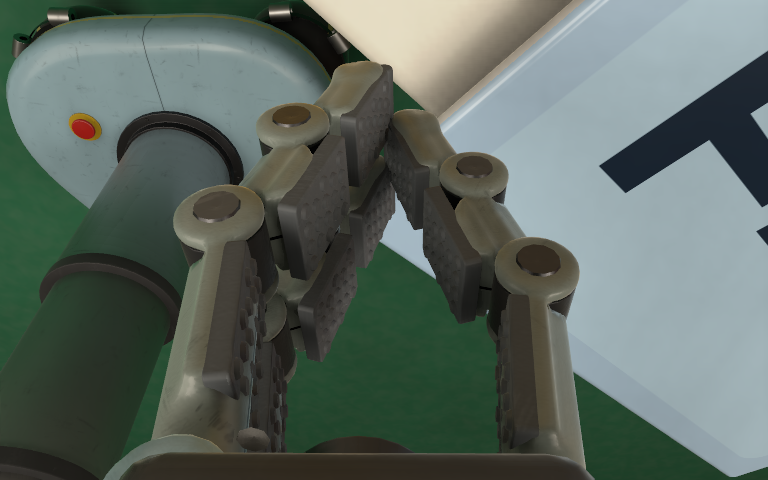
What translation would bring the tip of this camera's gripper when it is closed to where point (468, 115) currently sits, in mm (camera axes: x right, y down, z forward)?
(39, -37, 123)

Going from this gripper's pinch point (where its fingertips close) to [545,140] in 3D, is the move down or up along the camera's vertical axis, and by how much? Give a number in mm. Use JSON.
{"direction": "up", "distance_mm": 27}

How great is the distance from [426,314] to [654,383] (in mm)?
1123

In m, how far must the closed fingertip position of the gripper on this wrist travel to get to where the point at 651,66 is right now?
0.17

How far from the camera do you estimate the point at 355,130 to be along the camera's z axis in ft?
0.39

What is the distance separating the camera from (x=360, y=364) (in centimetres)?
170.3

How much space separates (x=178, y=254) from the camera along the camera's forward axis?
70.6cm

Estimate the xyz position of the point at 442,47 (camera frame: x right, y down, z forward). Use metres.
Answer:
(0.029, -0.094, 0.276)

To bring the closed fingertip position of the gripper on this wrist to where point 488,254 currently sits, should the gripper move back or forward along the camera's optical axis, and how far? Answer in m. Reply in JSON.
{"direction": "back", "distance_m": 0.040}

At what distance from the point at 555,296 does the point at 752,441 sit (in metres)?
0.52

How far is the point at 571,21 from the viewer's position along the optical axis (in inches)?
9.35

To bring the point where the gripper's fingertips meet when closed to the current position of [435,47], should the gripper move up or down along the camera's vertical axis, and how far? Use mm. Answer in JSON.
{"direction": "up", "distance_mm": 72}

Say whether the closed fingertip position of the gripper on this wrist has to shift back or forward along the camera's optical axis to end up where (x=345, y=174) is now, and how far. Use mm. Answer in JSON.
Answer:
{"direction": "back", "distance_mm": 31}

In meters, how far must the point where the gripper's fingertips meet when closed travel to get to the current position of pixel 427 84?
0.16

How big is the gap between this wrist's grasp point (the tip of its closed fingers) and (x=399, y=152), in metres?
0.01

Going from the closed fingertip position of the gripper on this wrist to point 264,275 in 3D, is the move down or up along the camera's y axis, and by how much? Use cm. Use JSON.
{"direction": "down", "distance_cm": 2.8}

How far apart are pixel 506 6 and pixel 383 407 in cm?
173.1

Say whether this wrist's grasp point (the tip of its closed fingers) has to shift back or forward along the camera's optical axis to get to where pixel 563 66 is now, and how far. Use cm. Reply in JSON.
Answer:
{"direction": "forward", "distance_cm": 10.6}

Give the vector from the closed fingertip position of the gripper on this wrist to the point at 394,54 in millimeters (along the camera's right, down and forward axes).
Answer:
(4, -70, 134)

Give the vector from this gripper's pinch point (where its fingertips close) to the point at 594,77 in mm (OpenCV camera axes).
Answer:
(93, -51, 110)
